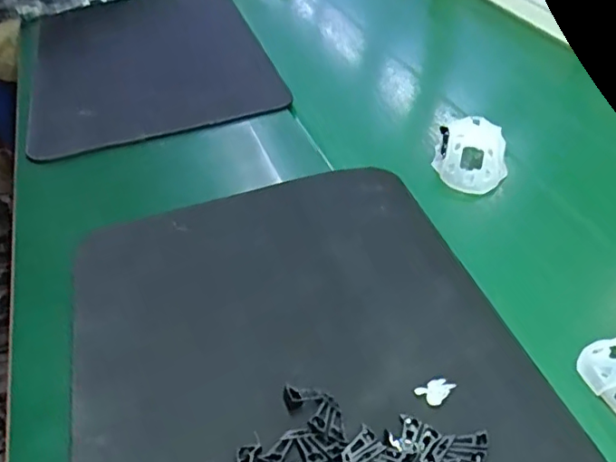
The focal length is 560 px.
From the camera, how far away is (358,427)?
34.4cm

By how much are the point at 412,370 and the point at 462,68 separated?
100.7 centimetres

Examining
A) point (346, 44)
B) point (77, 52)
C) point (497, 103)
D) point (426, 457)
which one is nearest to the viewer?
point (426, 457)

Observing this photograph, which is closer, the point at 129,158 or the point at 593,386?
the point at 593,386

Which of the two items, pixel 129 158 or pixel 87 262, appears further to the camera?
pixel 129 158

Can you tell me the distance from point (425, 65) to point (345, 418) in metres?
1.03

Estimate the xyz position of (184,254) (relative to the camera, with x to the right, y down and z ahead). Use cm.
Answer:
(-10.3, 1.9, 46.5)

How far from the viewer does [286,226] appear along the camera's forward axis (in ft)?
1.52

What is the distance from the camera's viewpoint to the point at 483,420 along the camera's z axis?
338 mm

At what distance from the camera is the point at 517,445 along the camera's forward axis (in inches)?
12.81

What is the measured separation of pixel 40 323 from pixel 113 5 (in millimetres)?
652

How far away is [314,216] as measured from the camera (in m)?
0.47

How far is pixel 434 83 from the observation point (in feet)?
4.12

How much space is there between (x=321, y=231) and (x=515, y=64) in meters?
0.96

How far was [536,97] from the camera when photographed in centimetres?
127.6

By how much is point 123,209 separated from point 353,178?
0.24 metres

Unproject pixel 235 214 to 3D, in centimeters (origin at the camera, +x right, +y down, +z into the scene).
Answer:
(-6.4, -1.5, 49.3)

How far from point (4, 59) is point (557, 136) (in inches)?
53.48

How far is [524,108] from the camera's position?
129.5cm

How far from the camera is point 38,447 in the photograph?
0.37 metres

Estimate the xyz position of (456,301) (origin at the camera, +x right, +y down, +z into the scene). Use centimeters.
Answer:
(11.2, 5.3, 42.0)

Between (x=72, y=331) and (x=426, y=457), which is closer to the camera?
(x=426, y=457)

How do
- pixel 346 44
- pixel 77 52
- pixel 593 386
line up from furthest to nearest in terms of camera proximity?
pixel 346 44, pixel 77 52, pixel 593 386
